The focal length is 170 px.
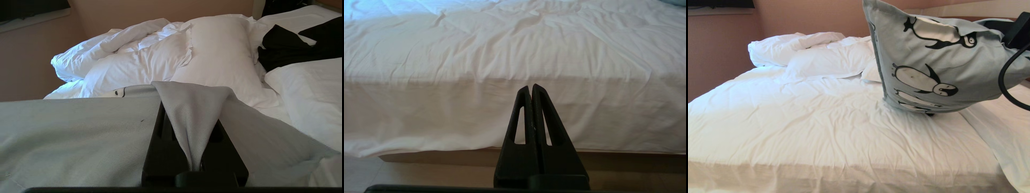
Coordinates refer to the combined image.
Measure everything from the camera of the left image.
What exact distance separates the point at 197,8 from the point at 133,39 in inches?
45.41

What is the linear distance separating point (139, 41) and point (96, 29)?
63.72 inches

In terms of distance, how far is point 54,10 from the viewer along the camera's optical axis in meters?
2.22

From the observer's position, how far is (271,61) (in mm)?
833

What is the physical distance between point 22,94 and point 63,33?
1.00 metres

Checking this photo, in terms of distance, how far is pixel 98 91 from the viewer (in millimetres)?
1022

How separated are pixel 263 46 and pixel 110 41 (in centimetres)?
109.2

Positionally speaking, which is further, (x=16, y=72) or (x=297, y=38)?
(x=16, y=72)

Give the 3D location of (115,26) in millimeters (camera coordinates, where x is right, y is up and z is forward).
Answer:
(-840, 1065, 2564)

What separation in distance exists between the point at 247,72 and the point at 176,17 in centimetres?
187.9

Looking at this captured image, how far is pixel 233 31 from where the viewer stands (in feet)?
2.92

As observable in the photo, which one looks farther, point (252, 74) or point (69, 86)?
point (69, 86)

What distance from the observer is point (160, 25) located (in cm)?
166.7

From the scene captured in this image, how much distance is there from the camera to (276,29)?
95.4 cm

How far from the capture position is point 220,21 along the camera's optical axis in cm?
98.6

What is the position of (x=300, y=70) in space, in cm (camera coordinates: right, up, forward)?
(46.1, 9.6, 60.9)

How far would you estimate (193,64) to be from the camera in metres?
0.77

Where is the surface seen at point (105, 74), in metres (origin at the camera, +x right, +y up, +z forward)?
(-0.390, 0.135, 1.012)

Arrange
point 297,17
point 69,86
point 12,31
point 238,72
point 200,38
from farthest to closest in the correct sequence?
point 12,31 → point 69,86 → point 297,17 → point 200,38 → point 238,72

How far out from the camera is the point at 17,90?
1.86 metres

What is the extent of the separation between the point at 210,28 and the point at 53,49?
2221mm

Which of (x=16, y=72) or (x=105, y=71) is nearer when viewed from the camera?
(x=105, y=71)

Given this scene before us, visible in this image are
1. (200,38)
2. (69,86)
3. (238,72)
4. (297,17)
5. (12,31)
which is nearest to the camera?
(238,72)
